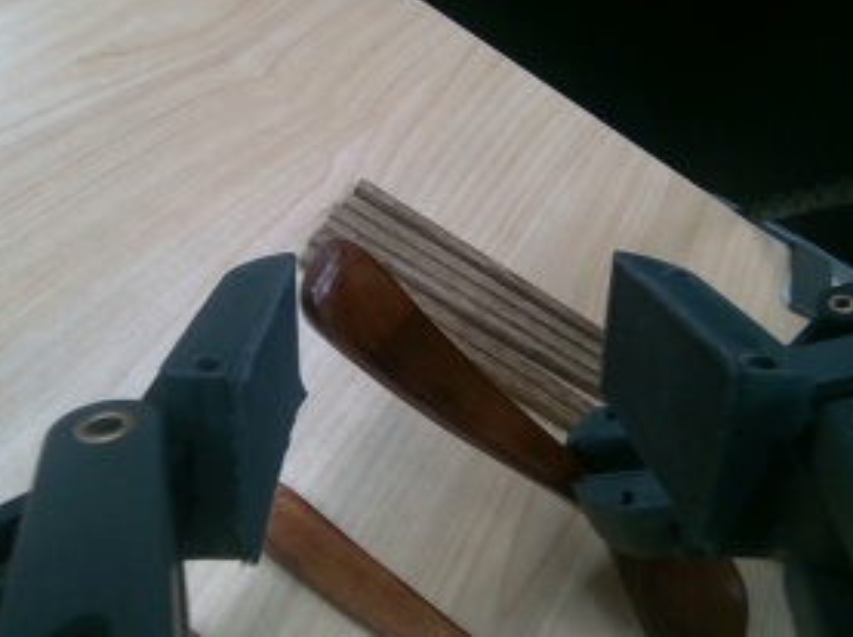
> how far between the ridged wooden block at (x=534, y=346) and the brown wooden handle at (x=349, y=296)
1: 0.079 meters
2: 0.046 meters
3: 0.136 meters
3
